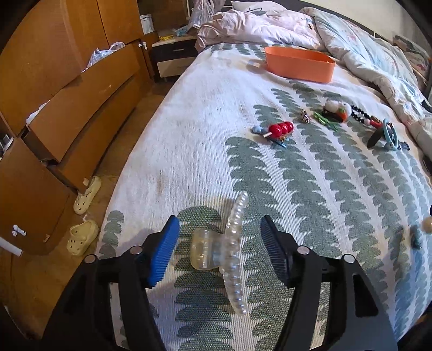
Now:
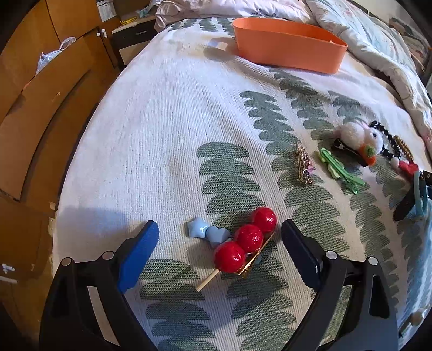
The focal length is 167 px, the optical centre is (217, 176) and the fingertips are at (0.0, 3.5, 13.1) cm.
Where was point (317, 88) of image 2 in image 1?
[314, 88]
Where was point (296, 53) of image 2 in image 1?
[303, 70]
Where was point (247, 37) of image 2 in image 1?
[274, 60]
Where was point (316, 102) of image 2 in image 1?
[313, 95]
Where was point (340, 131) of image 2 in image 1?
[325, 105]
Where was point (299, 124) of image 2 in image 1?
[303, 104]
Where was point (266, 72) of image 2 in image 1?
[285, 80]
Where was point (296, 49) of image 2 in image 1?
[303, 67]
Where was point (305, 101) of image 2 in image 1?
[306, 95]
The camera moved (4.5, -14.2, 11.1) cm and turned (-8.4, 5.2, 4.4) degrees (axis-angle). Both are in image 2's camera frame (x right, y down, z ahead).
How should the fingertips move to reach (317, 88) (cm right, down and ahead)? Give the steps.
In image 1: (314, 88)
Lens distortion: too large to triangulate
Estimated depth ≈ 16.7 cm
Right of the camera ≈ 13.1 cm
Down from the camera ≈ -11.3 cm
Offset = (right, down, depth) − fingertips = (13.1, -11.3, 16.7) − (0.0, 3.5, 13.1) = (13.1, -14.8, 3.6) cm
Between the fingers? no
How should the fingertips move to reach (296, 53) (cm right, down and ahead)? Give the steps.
In image 1: (303, 70)
Lens distortion: too large to triangulate
Estimated depth ≈ 18.2 cm
Right of the camera ≈ 12.1 cm
Down from the camera ≈ -18.6 cm
Offset = (right, down, depth) − fingertips = (12.1, -18.6, 18.2) − (0.0, 3.5, 13.1) = (12.1, -22.1, 5.1) cm
Between the fingers? no
